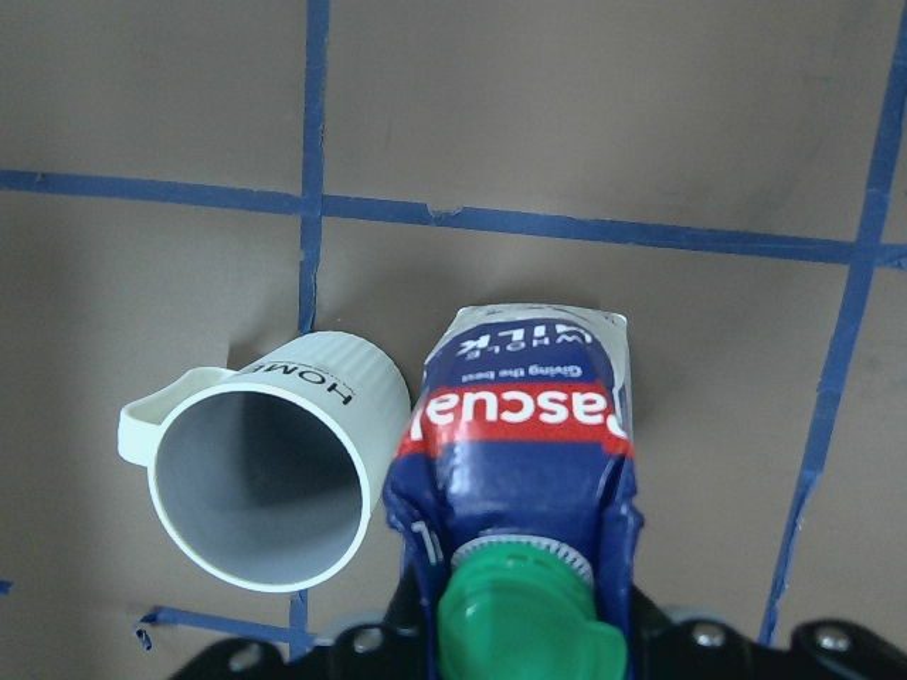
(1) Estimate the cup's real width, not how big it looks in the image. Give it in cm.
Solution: 8.1 cm.
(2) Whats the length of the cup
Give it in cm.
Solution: 11.5 cm.
